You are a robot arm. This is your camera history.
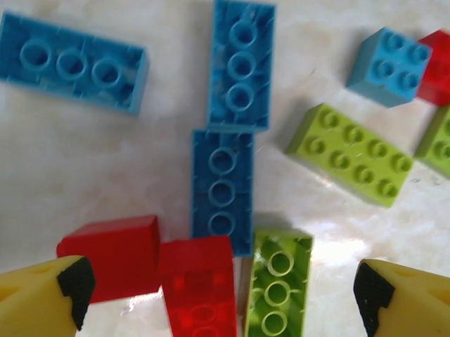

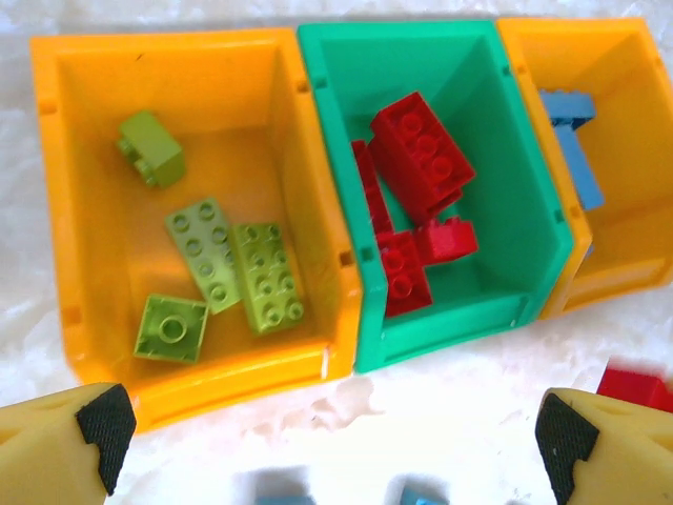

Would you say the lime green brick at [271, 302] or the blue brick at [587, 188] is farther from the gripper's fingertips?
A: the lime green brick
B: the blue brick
B: the blue brick

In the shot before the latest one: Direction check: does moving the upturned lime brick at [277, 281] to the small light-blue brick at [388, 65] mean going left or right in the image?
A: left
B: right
B: right

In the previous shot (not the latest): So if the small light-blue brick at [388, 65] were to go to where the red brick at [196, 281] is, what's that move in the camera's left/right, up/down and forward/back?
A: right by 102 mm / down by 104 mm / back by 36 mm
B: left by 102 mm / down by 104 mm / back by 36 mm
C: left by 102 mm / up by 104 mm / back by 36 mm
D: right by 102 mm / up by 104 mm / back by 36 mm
B: left by 102 mm / down by 104 mm / back by 36 mm

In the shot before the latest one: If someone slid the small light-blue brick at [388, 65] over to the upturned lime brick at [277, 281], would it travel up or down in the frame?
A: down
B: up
A: down

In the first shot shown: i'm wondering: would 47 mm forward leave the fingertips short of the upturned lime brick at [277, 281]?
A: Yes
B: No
B: No

